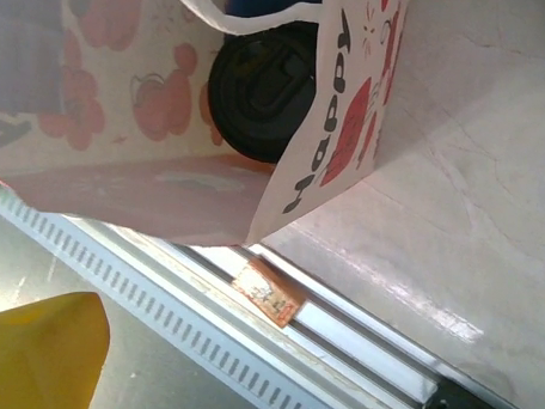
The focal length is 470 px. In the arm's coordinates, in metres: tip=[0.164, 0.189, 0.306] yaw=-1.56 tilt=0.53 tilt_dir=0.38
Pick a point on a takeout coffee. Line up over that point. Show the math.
Takeout coffee: pixel (267, 89)
Going straight down, the gripper lands at: (414, 191)
Error right in the image: about -0.079 m
Error up in the image: about 0.071 m
Image right, in the arm's axes = (cos(yaw), sin(yaw)) = (cos(-1.56), sin(-1.56)) = (0.011, -1.000)
Image up, in the arm's axes = (-sin(yaw), cos(yaw)) = (1.000, 0.011)
Move = error right * image right + error up * image up = -0.079 * (0.011, -1.000) + 0.071 * (1.000, 0.011) = (0.070, 0.080) m
New position = tip + move = (0.164, 0.189) + (0.070, 0.080) = (0.234, 0.269) m
Length of the move = sqrt(0.070^2 + 0.080^2) = 0.106 m
Lined up already (within 0.02 m)? 0.106 >= 0.02, so no
